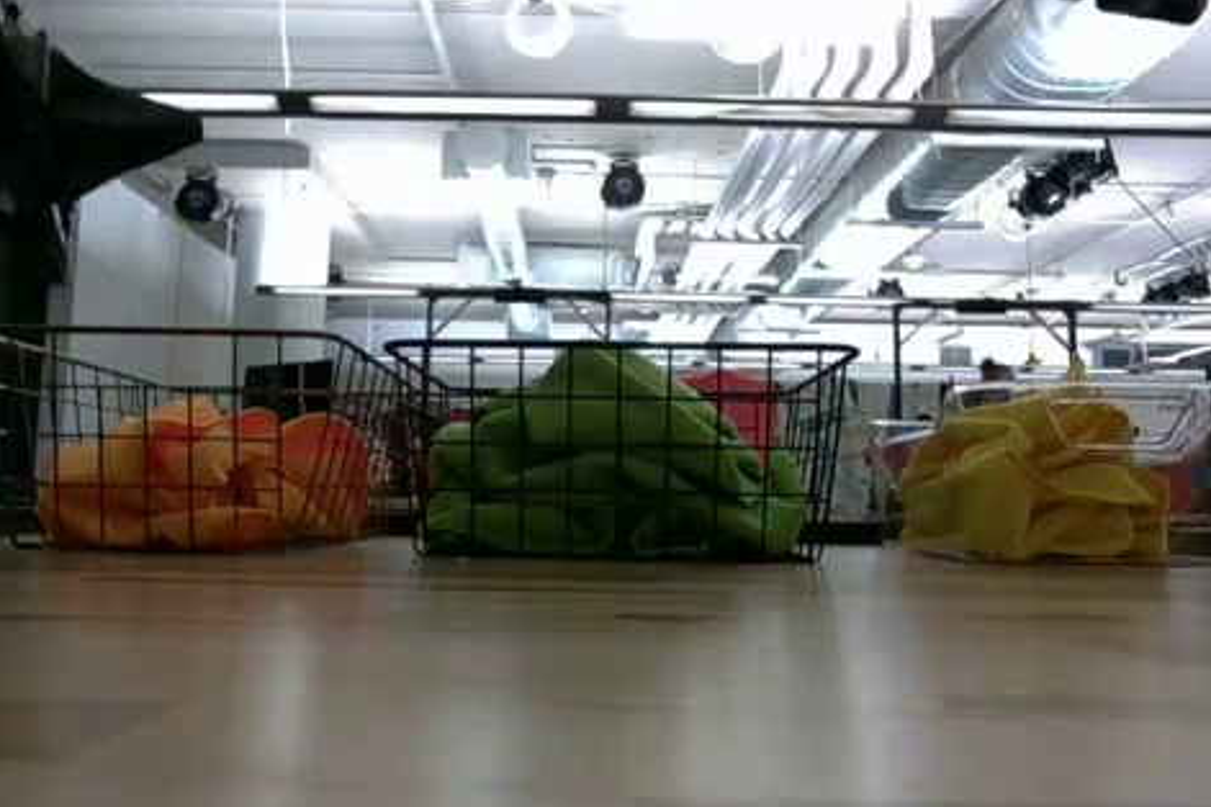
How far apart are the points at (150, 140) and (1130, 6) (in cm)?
54.5
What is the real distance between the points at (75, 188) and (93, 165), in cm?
1.6
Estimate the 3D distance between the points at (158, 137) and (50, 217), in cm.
8.8
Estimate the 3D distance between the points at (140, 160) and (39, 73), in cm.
5.7
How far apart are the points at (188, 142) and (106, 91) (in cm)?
4.2
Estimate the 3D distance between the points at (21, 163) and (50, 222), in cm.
5.5
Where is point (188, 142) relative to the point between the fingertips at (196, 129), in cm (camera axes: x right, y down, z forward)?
-0.3, 0.8, -0.3
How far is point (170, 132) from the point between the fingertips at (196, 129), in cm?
1.6
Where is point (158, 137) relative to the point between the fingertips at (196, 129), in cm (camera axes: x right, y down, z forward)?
-1.2, 0.9, -1.6
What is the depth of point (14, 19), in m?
0.443
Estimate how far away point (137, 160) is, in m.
0.431
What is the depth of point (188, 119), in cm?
43.8
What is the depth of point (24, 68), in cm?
38.7
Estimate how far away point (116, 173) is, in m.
0.429
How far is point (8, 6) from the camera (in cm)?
43.5
